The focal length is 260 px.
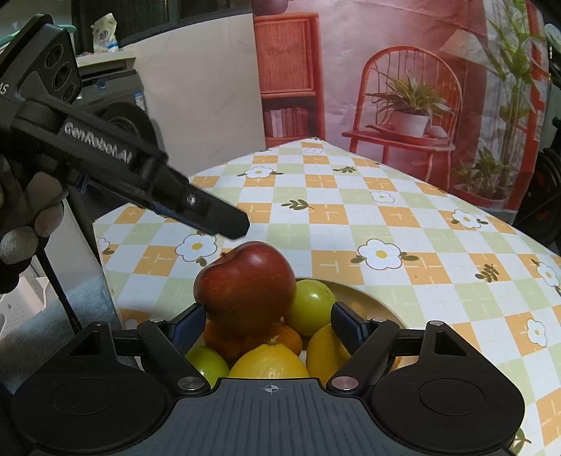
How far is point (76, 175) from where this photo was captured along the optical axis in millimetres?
114

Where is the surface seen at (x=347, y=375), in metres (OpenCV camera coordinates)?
(0.021, 0.035, 0.061)

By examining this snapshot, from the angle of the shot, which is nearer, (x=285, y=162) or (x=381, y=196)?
(x=381, y=196)

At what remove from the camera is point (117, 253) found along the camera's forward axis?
1.106 feet

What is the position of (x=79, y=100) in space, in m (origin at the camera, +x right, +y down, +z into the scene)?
(-0.719, -0.551, 0.684)

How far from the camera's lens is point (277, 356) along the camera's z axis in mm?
130

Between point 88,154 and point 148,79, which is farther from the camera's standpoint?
point 148,79

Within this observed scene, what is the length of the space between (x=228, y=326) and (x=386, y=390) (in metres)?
0.11

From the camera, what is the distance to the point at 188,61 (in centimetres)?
96.9

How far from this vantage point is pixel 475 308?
21.5cm

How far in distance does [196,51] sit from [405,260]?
1.23m

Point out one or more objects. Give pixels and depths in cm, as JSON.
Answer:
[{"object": "red apple", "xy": [245, 287], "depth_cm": 13.9}, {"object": "green apple", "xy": [312, 304], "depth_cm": 19.3}, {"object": "checked flower cloth", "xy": [385, 217], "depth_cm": 35.8}, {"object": "lemon", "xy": [326, 350], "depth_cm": 14.0}, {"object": "washing machine", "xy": [116, 101], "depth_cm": 87.5}, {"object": "pale bowl", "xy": [368, 297], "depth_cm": 21.7}]

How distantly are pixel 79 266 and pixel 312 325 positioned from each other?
1.08m

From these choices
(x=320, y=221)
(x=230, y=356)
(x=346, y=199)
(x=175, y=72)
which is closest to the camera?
(x=230, y=356)

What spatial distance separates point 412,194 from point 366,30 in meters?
0.63

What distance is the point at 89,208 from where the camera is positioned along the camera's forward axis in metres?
0.85

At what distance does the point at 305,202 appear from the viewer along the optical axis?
1.330ft

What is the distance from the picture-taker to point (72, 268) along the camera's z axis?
0.86 meters
